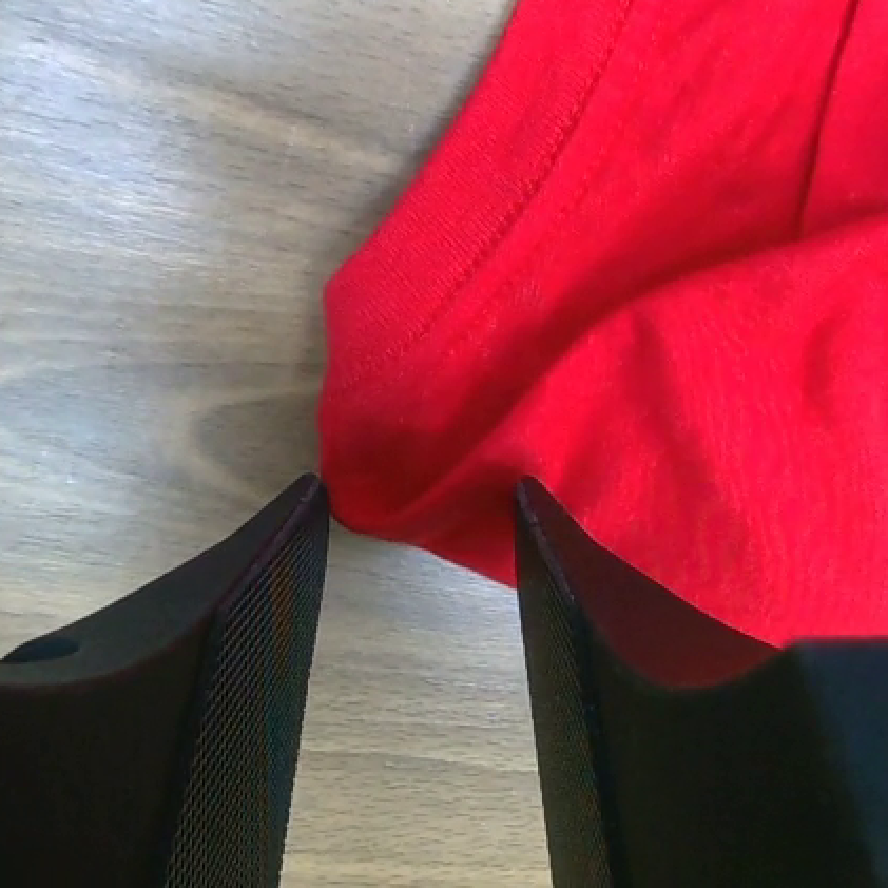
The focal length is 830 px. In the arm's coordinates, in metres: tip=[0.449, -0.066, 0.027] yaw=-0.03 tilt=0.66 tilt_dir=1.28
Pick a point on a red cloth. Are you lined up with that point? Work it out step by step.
Red cloth: pixel (747, 264)
Where the gripper would land, going straight down: (415, 495)
Gap right in the picture ~ 0.056 m
Gap up in the picture ~ 0.042 m
Picture right, in the arm's axes = (cos(yaw), sin(yaw)) = (cos(-0.03), sin(-0.03)) = (1.000, -0.030)
Picture up, in the arm's axes = (-sin(yaw), cos(yaw)) = (0.030, 1.000)
Move = gap right * picture right + gap up * picture up = 0.056 * (1.000, -0.030) + 0.042 * (0.030, 1.000) = (0.057, 0.040) m
Goal = tip + move = (0.449, -0.066) + (0.057, 0.040) = (0.506, -0.026) m
Distance to move = sqrt(0.057**2 + 0.040**2) = 0.070 m
Lined up (within 0.02 m)? 0.070 >= 0.02, so no
